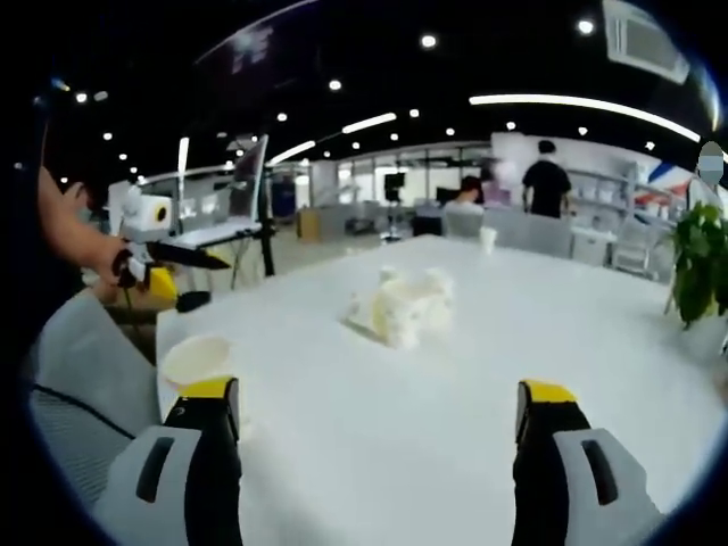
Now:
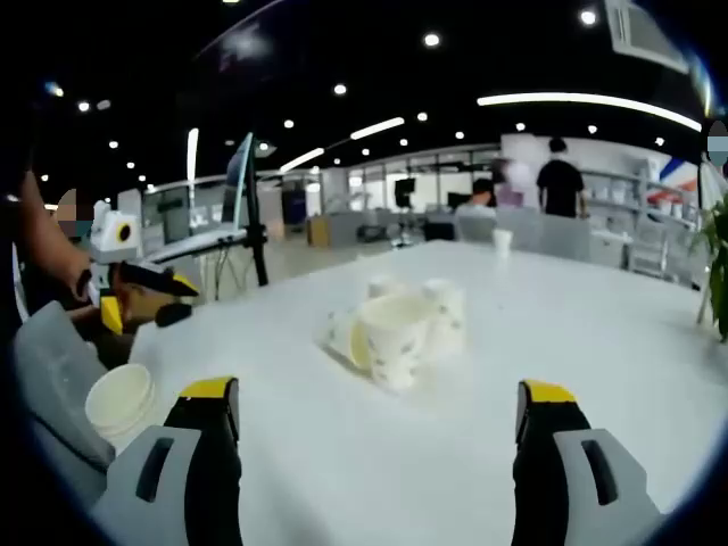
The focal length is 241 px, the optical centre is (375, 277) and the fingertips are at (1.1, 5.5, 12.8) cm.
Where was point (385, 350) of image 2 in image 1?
[400, 319]
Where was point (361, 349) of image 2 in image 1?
[380, 319]
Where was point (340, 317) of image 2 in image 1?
[362, 296]
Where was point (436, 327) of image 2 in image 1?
[433, 309]
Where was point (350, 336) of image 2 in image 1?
[372, 309]
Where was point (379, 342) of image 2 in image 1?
[397, 313]
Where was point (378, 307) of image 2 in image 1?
[392, 288]
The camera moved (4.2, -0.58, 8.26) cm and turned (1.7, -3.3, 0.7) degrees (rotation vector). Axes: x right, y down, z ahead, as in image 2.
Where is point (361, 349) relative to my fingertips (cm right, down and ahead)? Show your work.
Same point in image 1: (380, 319)
Lens distortion: small
With the camera's turn undone = (380, 319) rotated by (-1.7, 3.3, -0.7) degrees = (395, 326)
Disparity in x = 395 − 361 = 34 px
Pixels from centre = 395 − 375 = 20 px
Depth = (focal length × move right − pixels from centre × move ahead) / disparity = (241 × 4.2 − 20 × 8.26) / 34 = (1012.2 − 165.2) / 34 = 847 / 34 = 24.9 cm
Right of the camera ≈ -1.5 cm
Down from the camera ≈ 7.8 cm
From the fingertips = (right, down, depth) − fingertips = (-1.5, 7.8, 24.9) − (1.1, 5.5, 12.8) = (-2.6, 2.3, 12.1) cm
If I closed now, would that point be between the fingertips? no
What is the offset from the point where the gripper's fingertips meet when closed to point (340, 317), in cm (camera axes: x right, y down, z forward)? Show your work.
Same point in image 1: (362, 296)
Lens distortion: small
With the camera's turn undone = (362, 296) rotated by (-1.7, 3.3, -0.7) degrees = (376, 303)
Disparity in x = 376 − 340 = 36 px
Pixels from centre = 376 − 375 = 1 px
Depth = (focal length × move right − pixels from centre × move ahead) / disparity = (241 × 4.2 − 1 × 8.26) / 36 = (1012.2 − 8.26) / 36 = 1003.94 / 36 = 27.9 cm
Right of the camera ≈ -4.1 cm
Down from the camera ≈ 4.8 cm
From the fingertips = (right, down, depth) − fingertips = (-4.1, 4.8, 27.9) − (1.1, 5.5, 12.8) = (-5.2, -0.7, 15.1) cm
If I closed now, would that point be between the fingertips? no
